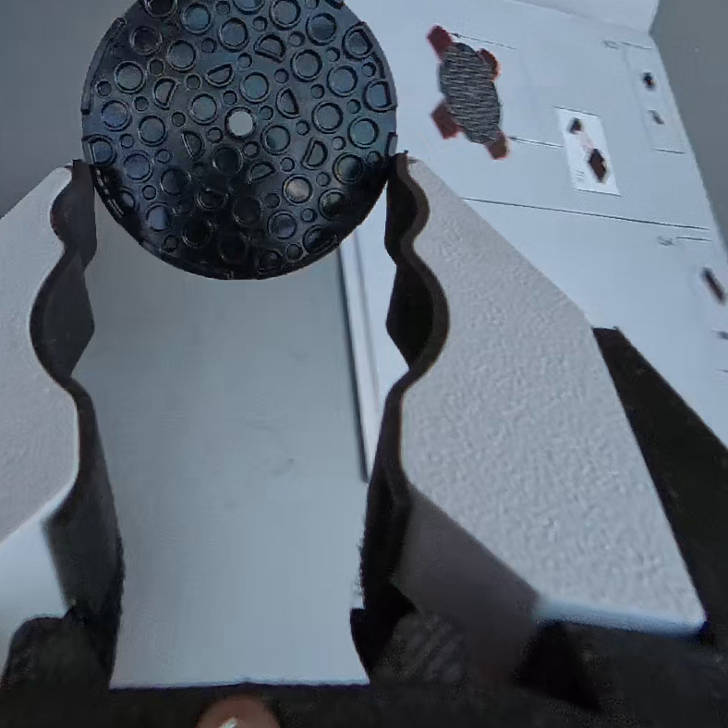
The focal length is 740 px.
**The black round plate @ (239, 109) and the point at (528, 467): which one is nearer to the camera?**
the point at (528, 467)

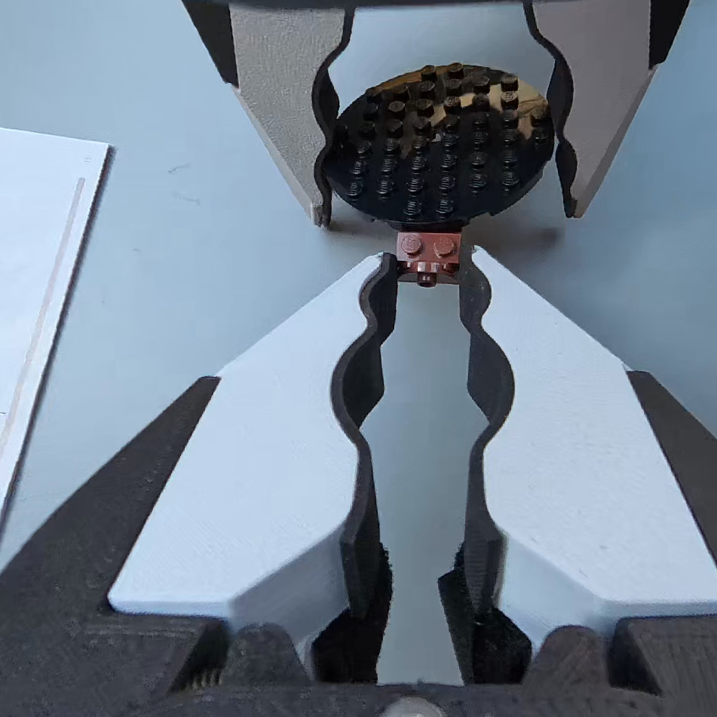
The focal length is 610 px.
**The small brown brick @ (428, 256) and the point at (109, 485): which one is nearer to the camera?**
the point at (109, 485)

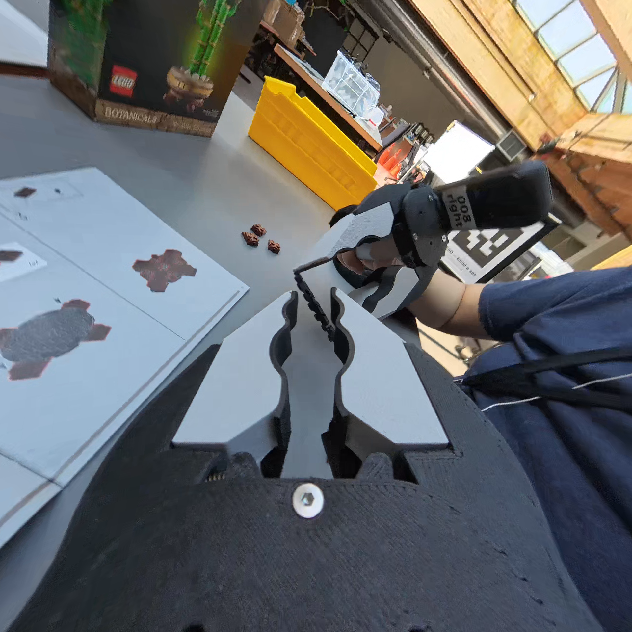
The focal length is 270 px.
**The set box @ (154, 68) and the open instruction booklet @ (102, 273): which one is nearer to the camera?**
the open instruction booklet

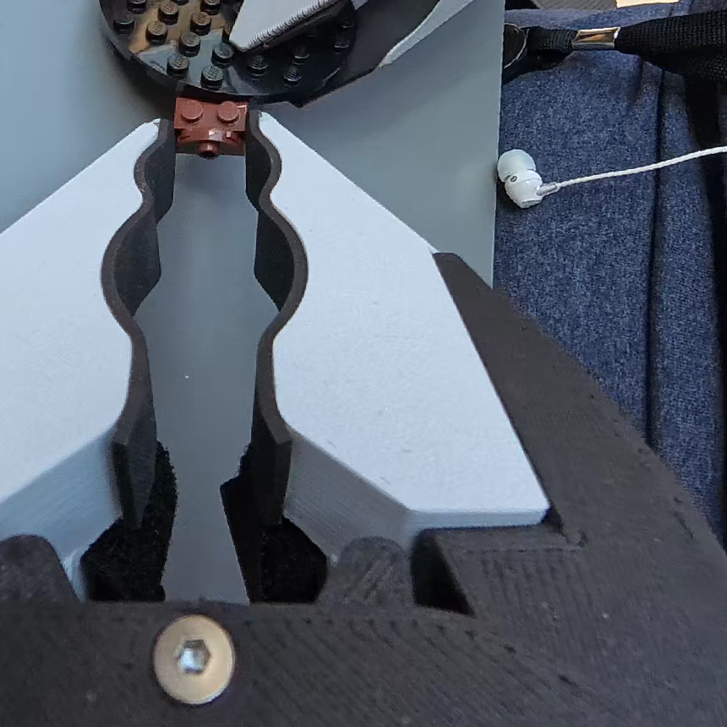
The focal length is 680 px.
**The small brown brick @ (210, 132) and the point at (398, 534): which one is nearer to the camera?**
the point at (398, 534)

